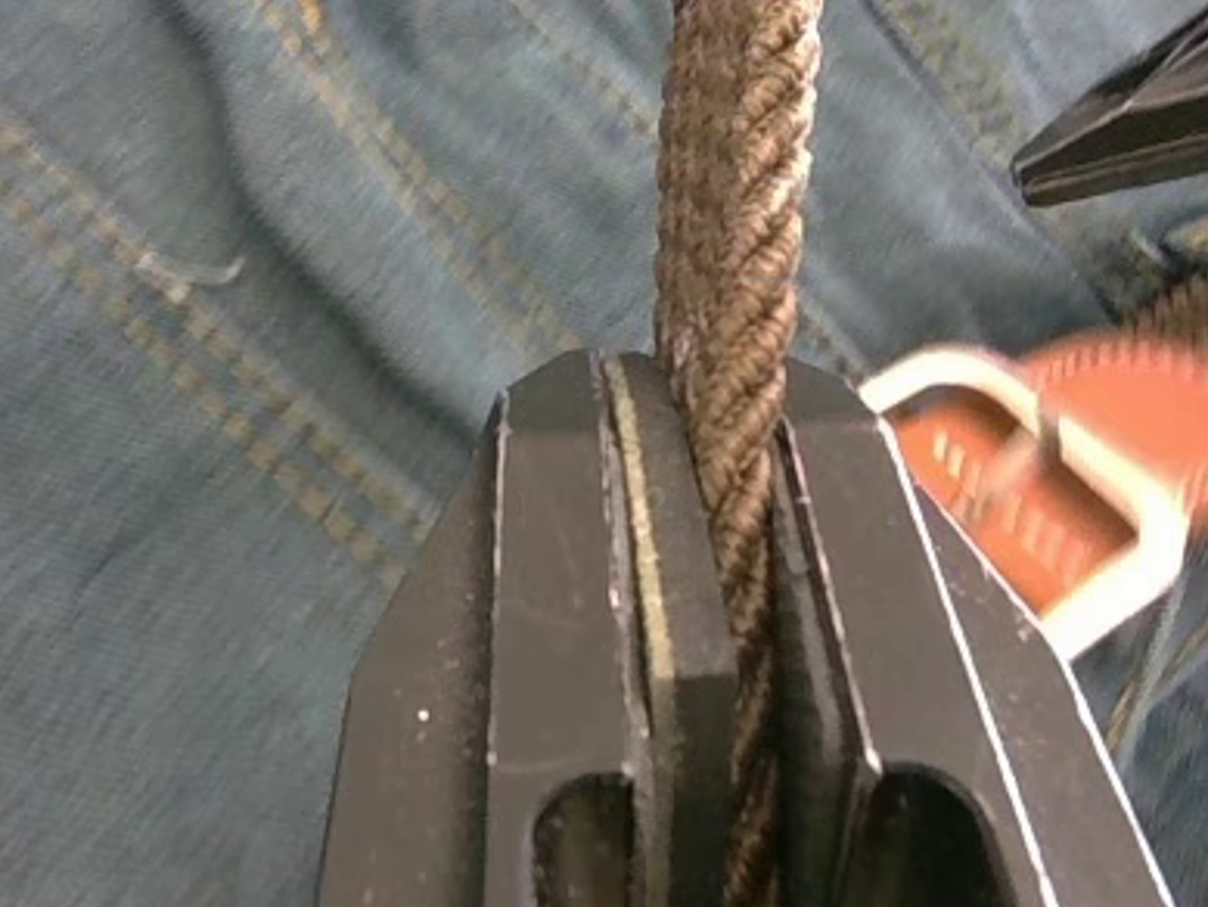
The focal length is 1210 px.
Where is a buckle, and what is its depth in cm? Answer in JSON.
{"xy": [1076, 520], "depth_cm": 15.0}
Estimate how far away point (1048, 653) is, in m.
0.063
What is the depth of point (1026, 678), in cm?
6.1
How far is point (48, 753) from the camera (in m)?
0.134
